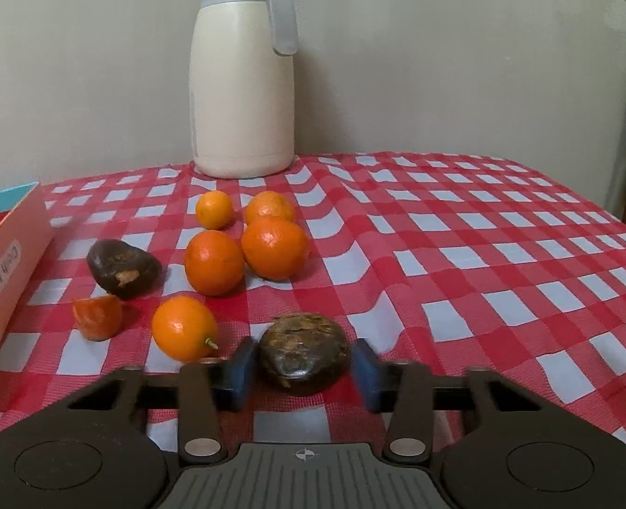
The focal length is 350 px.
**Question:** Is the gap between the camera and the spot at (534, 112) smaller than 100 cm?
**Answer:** yep

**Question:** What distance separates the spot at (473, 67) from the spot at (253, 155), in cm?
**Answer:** 42.8 cm

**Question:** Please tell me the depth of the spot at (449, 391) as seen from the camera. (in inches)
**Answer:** 3.5 in

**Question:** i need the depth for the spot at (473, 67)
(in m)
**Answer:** 0.504 m

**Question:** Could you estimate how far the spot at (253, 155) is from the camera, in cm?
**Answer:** 38.6 cm

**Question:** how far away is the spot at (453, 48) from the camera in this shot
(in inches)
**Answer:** 19.0 in

